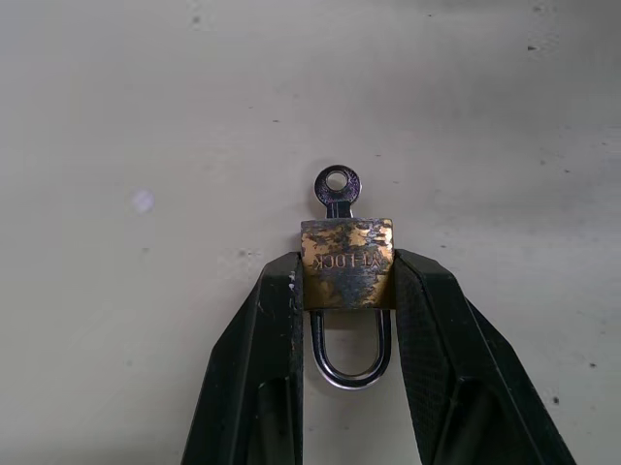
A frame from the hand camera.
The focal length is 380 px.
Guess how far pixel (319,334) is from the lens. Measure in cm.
~10.0 centimetres

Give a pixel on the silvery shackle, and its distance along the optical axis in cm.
(349,353), 9.7 centimetres

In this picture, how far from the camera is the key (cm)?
~10.9 centimetres

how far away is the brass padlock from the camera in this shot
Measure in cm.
~9.7 centimetres

